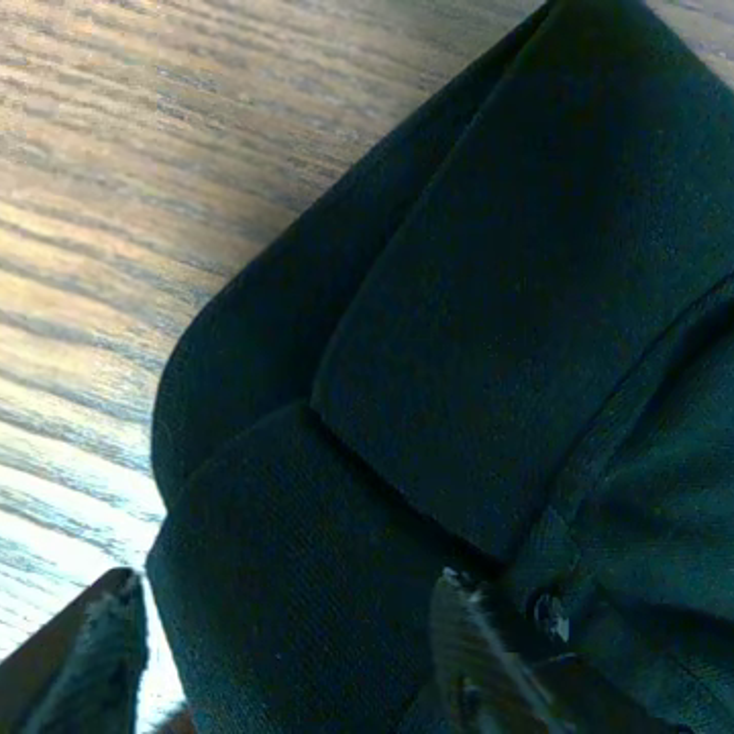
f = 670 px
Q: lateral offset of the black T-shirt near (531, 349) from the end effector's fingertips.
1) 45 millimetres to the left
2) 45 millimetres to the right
2

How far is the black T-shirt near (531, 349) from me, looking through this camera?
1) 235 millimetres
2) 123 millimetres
2

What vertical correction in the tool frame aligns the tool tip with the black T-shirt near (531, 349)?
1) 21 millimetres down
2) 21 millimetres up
2

